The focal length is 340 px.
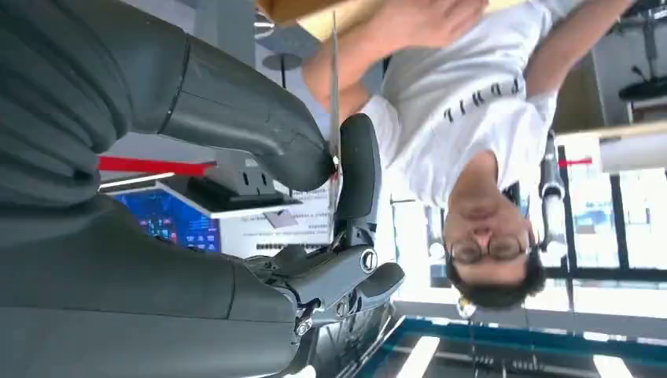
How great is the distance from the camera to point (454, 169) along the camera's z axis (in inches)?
30.52

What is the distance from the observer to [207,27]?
1242 mm

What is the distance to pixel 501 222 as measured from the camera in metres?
0.68

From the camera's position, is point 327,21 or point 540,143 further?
point 540,143

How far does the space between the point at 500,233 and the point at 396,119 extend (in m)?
0.33

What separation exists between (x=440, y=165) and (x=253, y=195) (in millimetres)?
709

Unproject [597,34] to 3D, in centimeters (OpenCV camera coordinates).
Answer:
(60.6, -36.2, 77.5)

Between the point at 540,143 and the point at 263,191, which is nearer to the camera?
the point at 540,143

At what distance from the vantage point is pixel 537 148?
32.50 inches

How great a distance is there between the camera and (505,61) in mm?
758

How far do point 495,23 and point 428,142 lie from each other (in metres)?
0.30

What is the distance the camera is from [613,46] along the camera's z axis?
205.7 centimetres

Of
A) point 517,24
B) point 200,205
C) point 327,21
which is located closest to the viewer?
point 327,21

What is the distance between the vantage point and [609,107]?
2070 mm

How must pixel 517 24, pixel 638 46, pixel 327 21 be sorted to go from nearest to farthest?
pixel 327 21
pixel 517 24
pixel 638 46

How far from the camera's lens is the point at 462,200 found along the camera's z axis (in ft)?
2.46

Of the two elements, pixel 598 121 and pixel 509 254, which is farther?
pixel 598 121

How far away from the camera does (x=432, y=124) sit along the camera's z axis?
2.488 feet

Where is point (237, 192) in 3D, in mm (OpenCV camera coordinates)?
(-340, 4, 1189)

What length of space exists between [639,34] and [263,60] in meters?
2.31

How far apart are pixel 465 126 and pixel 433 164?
0.358 ft

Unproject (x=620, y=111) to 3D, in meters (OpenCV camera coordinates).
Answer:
(1.736, -0.484, 2.039)

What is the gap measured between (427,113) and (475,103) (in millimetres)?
116
